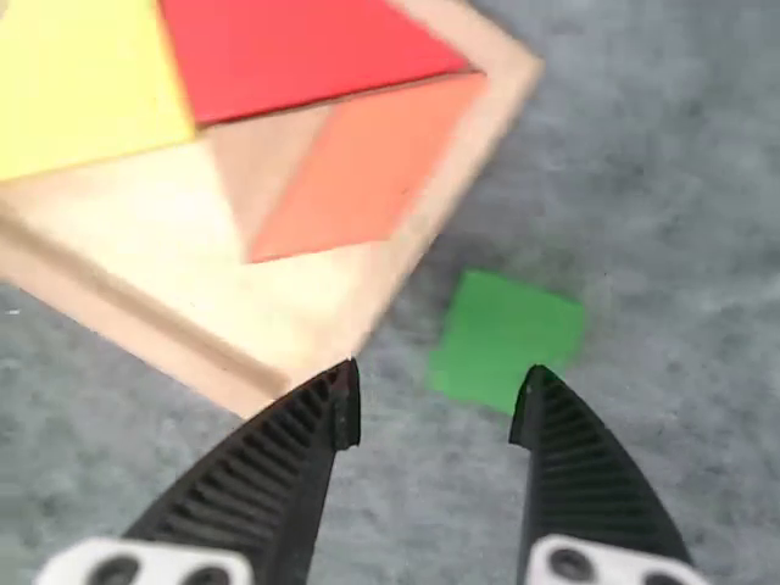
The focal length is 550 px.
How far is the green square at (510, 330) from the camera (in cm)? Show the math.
True span ≈ 3.5 cm
Edge pixels: (484, 404), (527, 284)
Span in pixels = sqrt((527 - 484)^2 + (404 - 284)^2) = 127 px
Depth = focal length * true span / span in pixels = 550 * 3.5 / 127 = 15.2 cm
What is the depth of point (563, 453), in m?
0.10
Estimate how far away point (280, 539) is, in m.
0.08
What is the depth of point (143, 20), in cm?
13.5
